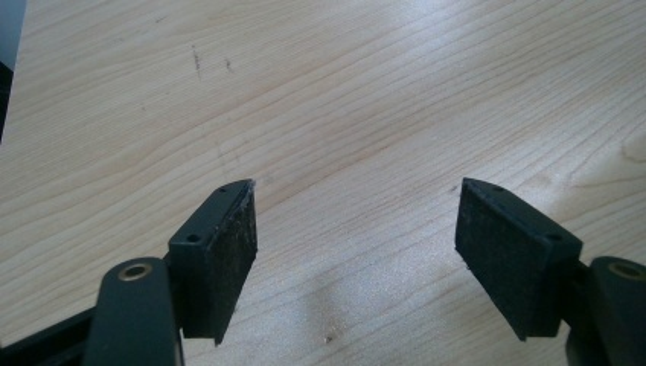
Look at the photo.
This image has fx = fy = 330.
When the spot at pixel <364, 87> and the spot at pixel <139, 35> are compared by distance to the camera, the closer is the spot at pixel <364, 87>.
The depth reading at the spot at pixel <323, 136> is 18 cm.
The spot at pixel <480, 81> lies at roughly 18 cm from the camera.
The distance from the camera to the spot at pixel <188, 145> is 20 cm.
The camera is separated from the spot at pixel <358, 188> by 16 cm.
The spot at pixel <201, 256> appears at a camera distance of 7 cm.
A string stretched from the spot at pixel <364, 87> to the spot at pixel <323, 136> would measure 4 cm.
